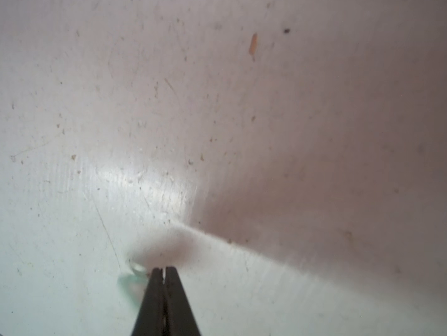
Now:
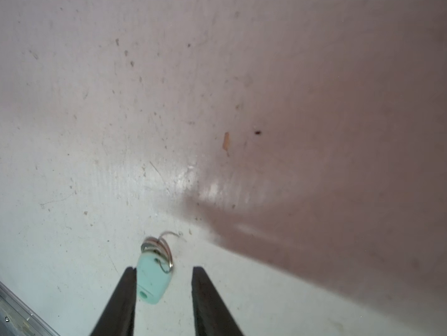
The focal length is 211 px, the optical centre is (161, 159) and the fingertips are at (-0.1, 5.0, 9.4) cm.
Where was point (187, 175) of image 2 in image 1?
[206, 90]
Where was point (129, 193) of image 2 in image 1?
[134, 122]
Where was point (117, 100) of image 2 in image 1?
[134, 8]
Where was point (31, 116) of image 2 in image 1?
[17, 38]
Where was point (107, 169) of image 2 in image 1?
[110, 95]
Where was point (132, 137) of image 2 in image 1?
[146, 52]
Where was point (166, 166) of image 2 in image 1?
[183, 81]
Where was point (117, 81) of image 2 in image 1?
out of view
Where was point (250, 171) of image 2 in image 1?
[274, 75]
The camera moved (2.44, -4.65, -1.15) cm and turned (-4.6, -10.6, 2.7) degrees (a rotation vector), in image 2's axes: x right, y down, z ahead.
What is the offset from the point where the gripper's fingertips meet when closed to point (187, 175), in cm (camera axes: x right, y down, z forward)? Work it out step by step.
In image 1: (206, 90)
Lens distortion: small
With the camera's turn undone = (206, 90) rotated by (4.6, 10.6, -2.7) degrees = (247, 63)
Shift in y = 63 - 175 = -112 px
Pixels from centre = 63 - 159 = -96 px
Depth = (focal length * move down - pixels from centre * move ahead) / shift = (211 * (-4.65) - (-96) * (-1.15)) / (-112) = (-981.15 - 110.4) / (-112) = -1091.55 / (-112) = 9.7 cm
Right of the camera = (x - centre x) * depth / focal length = (187 - 161) * 9.7 / 211 = 1.2 cm
Down from the camera = (y - centre y) * depth / focal length = (175 - 159) * 9.7 / 211 = 0.7 cm
Offset = (right, down, depth) - fingertips = (1.2, 0.7, 9.7) - (-0.1, 5.0, 9.4) = (1.3, -4.3, 0.3) cm
Between the fingers? no
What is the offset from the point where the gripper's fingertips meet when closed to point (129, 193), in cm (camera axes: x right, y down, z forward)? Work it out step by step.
In image 1: (134, 122)
Lens distortion: small
With the camera's turn undone = (134, 122) rotated by (4.6, 10.6, -2.7) degrees = (171, 105)
Shift in y = 105 - 193 = -88 px
Pixels from centre = 105 - 159 = -54 px
Depth = (focal length * move down - pixels from centre * move ahead) / shift = (211 * (-4.65) - (-54) * (-1.15)) / (-88) = (-981.15 - 62.1) / (-88) = -1043.25 / (-88) = 11.9 cm
Right of the camera = (x - centre x) * depth / focal length = (129 - 161) * 11.9 / 211 = -1.8 cm
Down from the camera = (y - centre y) * depth / focal length = (193 - 159) * 11.9 / 211 = 1.9 cm
Offset = (right, down, depth) - fingertips = (-1.8, 1.9, 11.9) - (-0.1, 5.0, 9.4) = (-1.7, -3.1, 2.5) cm
Between the fingers? no
